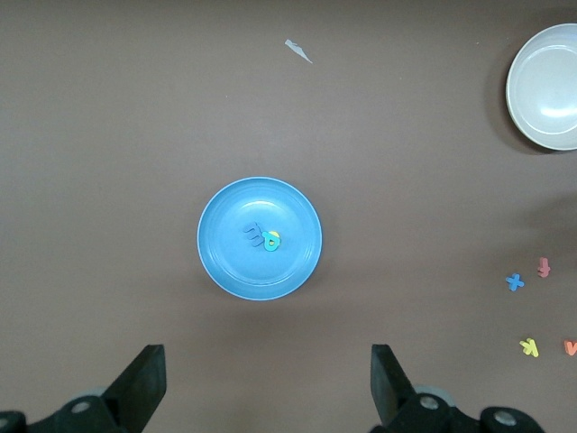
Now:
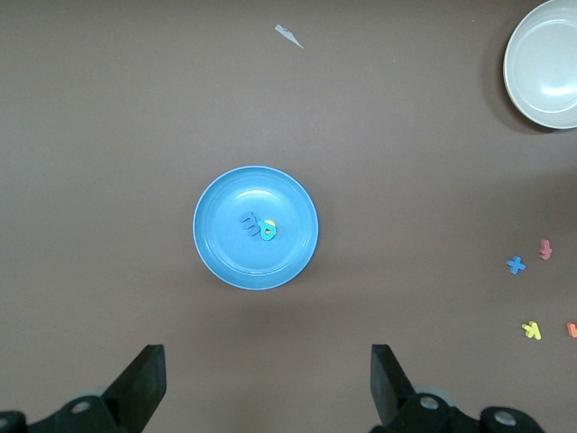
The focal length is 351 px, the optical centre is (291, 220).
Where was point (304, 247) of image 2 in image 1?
[307, 259]
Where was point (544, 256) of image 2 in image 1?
[543, 274]
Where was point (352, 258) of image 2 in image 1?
[354, 271]
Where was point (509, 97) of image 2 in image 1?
[511, 118]
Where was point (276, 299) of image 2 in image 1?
[277, 309]
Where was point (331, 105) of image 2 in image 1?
[337, 119]
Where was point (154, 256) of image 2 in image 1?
[157, 264]
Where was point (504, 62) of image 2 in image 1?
[507, 84]
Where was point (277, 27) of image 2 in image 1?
[287, 42]
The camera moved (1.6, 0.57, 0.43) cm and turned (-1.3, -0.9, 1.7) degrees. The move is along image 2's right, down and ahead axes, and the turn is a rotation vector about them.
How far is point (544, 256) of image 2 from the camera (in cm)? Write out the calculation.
In image 1: (543, 274)
Lens distortion: small
Without the rotation = (543, 274) rotated by (1.3, 0.9, -1.7) degrees = (552, 259)
Shift in x = 552 - 544 = 8 px, too small to triangulate
Depth by eye: about 59.1 cm
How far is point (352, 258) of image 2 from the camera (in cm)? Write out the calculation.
In image 1: (354, 271)
Lens distortion: small
Without the rotation = (354, 271) rotated by (1.3, 0.9, -1.7) degrees = (361, 261)
Shift in x = 361 - 352 = 9 px, too small to triangulate
Depth by eye: about 58.4 cm
